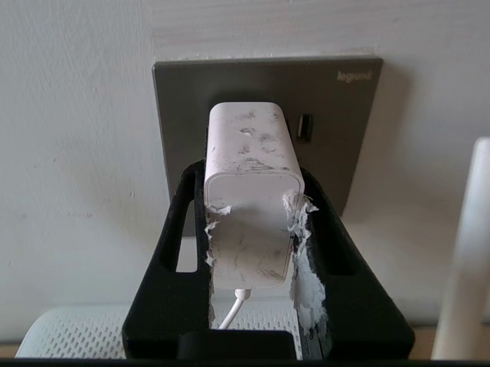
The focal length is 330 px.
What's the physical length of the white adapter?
6.9 cm

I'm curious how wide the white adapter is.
2.9 cm

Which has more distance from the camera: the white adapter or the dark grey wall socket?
The dark grey wall socket

